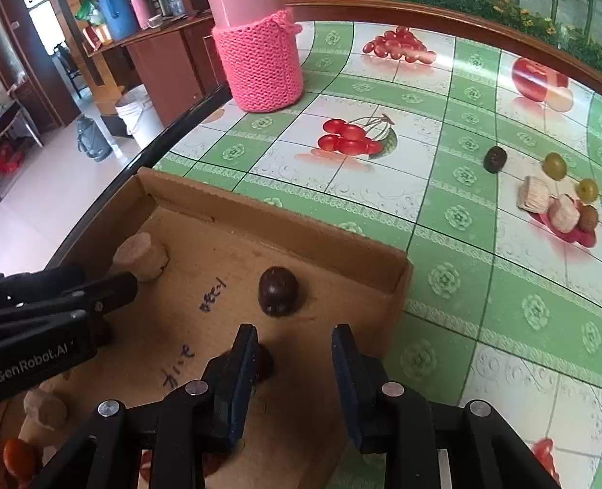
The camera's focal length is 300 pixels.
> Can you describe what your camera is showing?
Black gripper fingers reach over an open cardboard box holding small dark and pale items, on a table with a green and white fruit-patterned cover where more small items and a pink knitted cover sit.
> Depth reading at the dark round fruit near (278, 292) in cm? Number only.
14
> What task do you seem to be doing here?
Sorting small food-like items into a box
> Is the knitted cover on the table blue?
No, the knitted cover is pink.
